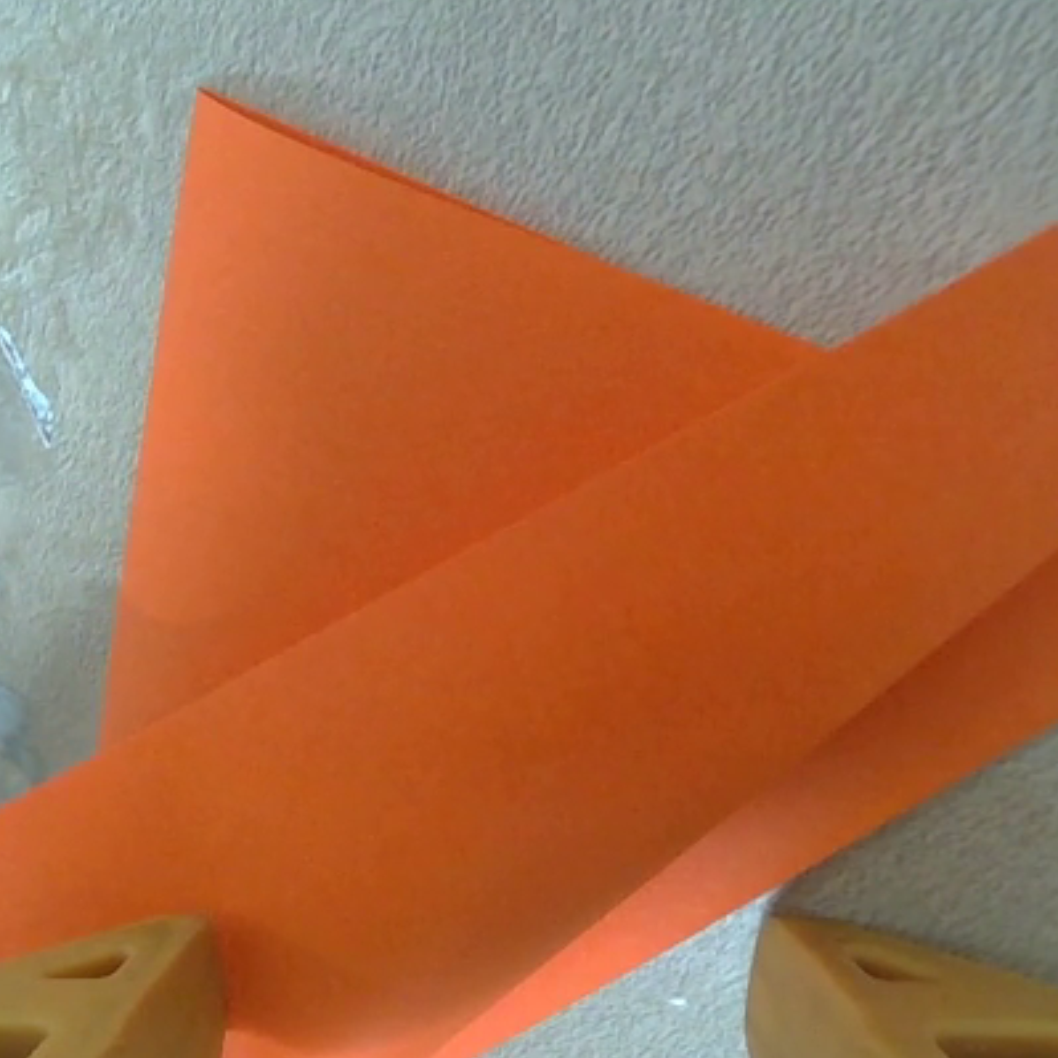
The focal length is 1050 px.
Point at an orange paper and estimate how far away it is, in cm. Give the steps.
Location: (560, 597)
Edge pixels: (272, 122), (731, 910)
Size in the image = √((731 − 272)² + (910 − 122)²) = 912 px
Actual size ≈ 7.3 cm
Depth = focal length × actual size / size in the image = 1050 × 7.3 / 912 = 8.4 cm
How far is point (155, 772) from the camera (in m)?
0.095
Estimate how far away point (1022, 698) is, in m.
0.072
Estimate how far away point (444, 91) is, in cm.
7.5
